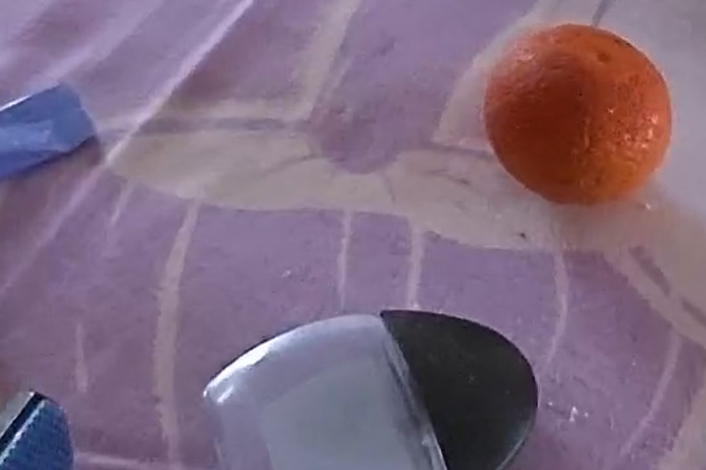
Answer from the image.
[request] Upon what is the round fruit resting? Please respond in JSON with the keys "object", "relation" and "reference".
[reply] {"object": "orange", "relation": "on", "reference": "purple and cream patterned cloth"}
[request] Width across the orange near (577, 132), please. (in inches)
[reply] approximately 1.5 in
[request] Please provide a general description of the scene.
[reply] An orange rests on a purple and cream patterned cloth. A rounded object with a pale, glossy section and a dark section appears at the bottom of the view. Parts of two blue objects are visible along the left edge.
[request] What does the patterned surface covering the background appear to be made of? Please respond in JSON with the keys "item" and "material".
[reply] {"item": "patterned surface", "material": "fabric"}
